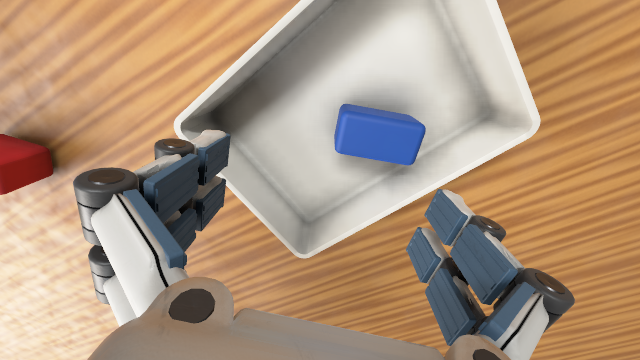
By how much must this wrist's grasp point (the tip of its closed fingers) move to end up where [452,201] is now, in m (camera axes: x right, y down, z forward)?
(0.066, 0.001, -0.019)

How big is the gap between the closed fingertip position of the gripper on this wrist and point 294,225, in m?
0.22

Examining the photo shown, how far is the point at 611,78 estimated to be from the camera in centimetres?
29.2

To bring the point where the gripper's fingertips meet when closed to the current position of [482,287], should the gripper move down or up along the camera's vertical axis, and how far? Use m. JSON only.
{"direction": "down", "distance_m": 0.032}

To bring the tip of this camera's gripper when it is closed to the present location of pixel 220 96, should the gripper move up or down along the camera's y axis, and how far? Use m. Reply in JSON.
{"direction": "up", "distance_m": 0.105}

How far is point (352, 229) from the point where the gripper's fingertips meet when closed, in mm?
169

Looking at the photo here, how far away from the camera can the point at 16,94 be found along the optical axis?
33.2 centimetres

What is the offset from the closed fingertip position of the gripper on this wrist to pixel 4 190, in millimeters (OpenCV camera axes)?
(-415, 4, 172)

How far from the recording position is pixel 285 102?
317 mm

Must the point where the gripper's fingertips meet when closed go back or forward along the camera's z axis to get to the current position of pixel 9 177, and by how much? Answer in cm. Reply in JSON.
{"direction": "forward", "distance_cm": 17.2}

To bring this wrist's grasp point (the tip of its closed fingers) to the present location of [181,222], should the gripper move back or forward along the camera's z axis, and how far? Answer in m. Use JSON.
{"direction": "back", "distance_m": 0.043}

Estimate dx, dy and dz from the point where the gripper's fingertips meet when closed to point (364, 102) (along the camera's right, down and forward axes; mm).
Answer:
(52, -109, 164)

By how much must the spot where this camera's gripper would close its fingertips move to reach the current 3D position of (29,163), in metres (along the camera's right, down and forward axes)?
(-0.405, -0.033, 0.191)

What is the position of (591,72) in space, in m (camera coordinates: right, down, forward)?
(0.320, -0.127, 0.290)

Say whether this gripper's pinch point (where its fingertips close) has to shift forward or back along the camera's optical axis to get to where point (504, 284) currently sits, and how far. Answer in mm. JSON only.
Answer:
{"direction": "back", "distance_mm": 58}

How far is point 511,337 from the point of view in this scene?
0.06 m

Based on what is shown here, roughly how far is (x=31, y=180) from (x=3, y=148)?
4.9 centimetres

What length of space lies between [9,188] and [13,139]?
77 mm

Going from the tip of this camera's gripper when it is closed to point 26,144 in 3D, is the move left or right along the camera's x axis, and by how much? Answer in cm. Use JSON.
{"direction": "left", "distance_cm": 42.1}

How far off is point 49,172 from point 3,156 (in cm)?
5.7
